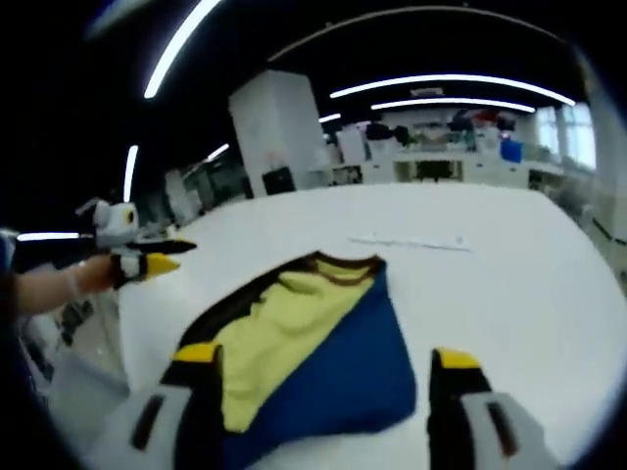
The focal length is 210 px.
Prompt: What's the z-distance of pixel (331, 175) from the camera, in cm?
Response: 292 centimeters

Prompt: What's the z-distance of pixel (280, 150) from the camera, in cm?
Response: 262 centimeters

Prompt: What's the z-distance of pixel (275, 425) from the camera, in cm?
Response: 13 centimeters

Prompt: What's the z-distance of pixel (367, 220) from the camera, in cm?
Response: 57 centimeters

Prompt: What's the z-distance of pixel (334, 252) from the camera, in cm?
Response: 45 centimeters

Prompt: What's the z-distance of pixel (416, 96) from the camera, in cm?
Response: 384 centimeters

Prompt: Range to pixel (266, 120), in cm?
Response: 248 centimeters

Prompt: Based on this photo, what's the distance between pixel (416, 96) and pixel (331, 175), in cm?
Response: 390 centimeters

